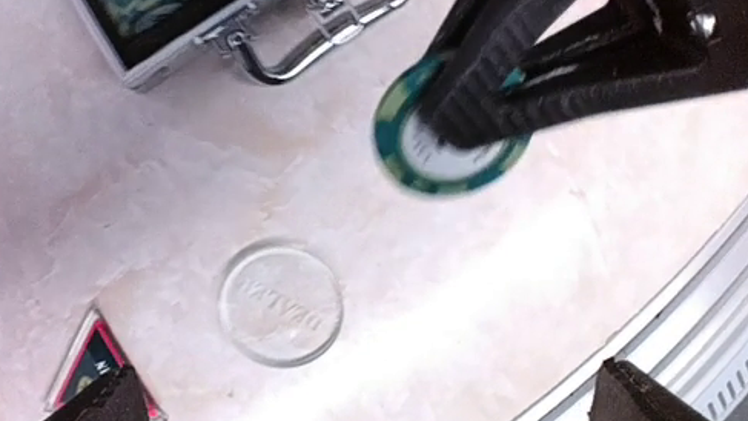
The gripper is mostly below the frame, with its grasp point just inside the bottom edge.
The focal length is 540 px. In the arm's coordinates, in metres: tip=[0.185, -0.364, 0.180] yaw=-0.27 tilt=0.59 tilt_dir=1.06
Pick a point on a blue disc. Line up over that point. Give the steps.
Blue disc: pixel (421, 163)
Going straight down, the gripper lands at: (309, 278)
Gap right in the image: about 0.019 m
Gap up in the image: about 0.048 m
Image right, in the arm's axes = (cos(yaw), sin(yaw)) = (cos(-0.27), sin(-0.27)) = (0.964, -0.267)
Image up, in the arm's axes = (-sin(yaw), cos(yaw)) = (0.267, 0.964)
Move = gap right * image right + gap up * image up = 0.019 * (0.964, -0.267) + 0.048 * (0.267, 0.964) = (0.031, 0.041) m
Target = tip + move = (0.185, -0.364) + (0.031, 0.041) = (0.216, -0.323) m
Distance to move = sqrt(0.031^2 + 0.041^2) = 0.051 m
Lined up to begin with (within 0.02 m)? 0.051 >= 0.02, so no
